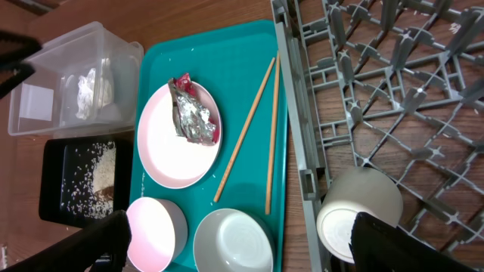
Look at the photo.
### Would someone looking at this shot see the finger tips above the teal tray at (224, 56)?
No

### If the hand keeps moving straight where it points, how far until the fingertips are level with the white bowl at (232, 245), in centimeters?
19.3

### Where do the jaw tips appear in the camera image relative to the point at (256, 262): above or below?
Above

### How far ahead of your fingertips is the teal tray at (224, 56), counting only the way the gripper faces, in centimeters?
35.7

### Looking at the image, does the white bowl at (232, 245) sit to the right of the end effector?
No

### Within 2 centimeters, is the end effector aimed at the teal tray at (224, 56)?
No

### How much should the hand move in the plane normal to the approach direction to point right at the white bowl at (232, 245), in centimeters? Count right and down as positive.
[-1.2, 23.2]

